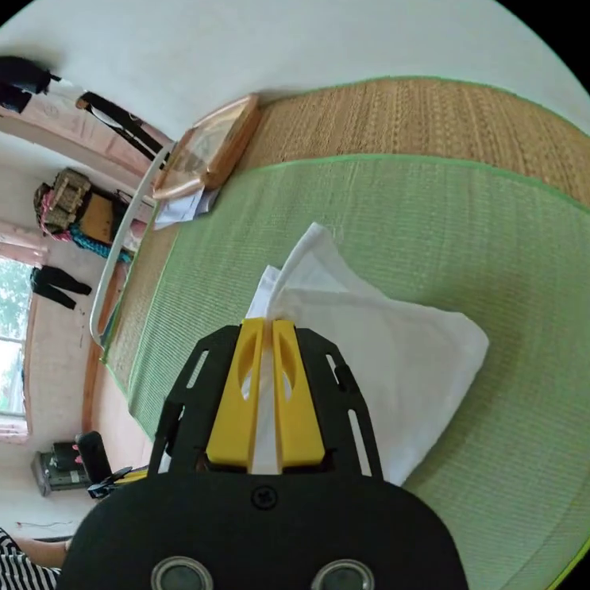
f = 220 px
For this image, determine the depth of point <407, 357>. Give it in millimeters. Approximately 261 mm.
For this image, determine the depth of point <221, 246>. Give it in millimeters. Approximately 523 mm.
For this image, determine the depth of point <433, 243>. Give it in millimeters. Approximately 296 mm.
